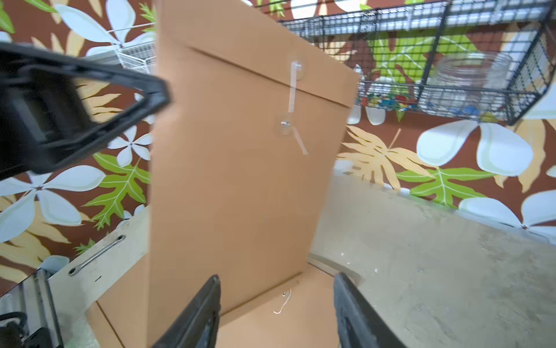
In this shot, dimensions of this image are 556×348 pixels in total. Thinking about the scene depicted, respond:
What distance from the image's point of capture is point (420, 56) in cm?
38.8

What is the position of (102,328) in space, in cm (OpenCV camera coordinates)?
(-37.0, 30.6, 41.2)

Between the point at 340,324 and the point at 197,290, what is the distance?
0.191 metres

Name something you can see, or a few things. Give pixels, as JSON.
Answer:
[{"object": "string", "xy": [291, 90]}]

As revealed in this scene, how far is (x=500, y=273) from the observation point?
374 mm

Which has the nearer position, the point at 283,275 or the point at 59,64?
the point at 59,64

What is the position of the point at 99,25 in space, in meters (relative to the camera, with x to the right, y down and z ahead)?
(-0.468, -0.364, 0.513)

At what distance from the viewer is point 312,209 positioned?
0.312 m

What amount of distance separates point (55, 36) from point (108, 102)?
0.515 ft

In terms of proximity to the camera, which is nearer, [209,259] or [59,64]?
[59,64]

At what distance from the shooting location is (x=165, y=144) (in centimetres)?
14.8

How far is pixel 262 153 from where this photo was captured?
8.13 inches

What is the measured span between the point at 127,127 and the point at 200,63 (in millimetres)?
66

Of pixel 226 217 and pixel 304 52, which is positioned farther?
pixel 226 217

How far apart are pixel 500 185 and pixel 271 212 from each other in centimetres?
52.4

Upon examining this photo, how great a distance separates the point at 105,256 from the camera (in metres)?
0.552

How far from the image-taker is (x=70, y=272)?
53.1 centimetres

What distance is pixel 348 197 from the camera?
0.567 meters
